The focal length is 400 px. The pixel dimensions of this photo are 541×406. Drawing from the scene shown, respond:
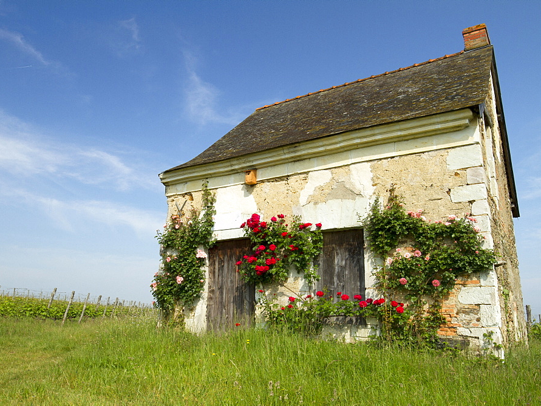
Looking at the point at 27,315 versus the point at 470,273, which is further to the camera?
the point at 27,315

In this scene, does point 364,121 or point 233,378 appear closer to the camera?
point 233,378

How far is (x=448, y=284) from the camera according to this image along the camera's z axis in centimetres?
515

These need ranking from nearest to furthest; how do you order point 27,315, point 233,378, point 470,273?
1. point 233,378
2. point 470,273
3. point 27,315

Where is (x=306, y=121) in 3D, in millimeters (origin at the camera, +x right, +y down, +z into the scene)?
(719, -1606, 7933)

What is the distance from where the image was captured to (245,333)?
17.7ft

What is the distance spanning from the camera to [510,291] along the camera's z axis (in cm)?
681

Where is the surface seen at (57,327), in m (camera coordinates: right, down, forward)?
(-5.98, 3.48, 11.10)

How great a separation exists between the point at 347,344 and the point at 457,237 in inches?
78.2

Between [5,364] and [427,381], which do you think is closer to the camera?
[427,381]

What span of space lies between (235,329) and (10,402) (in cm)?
296

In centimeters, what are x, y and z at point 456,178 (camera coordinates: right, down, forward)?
(252, -33, 547)

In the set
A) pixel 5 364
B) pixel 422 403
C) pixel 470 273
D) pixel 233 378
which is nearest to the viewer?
pixel 422 403

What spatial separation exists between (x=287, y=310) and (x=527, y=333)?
648 cm

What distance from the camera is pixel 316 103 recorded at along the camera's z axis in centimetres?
904

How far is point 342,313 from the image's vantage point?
5661mm

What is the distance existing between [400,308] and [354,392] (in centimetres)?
190

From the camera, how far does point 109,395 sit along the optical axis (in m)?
4.13

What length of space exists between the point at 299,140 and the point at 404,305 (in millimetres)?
3094

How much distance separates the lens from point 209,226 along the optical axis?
7413 millimetres

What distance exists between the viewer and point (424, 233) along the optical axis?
5381 mm

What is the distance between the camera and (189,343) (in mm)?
5620

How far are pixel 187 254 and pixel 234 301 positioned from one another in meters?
1.25
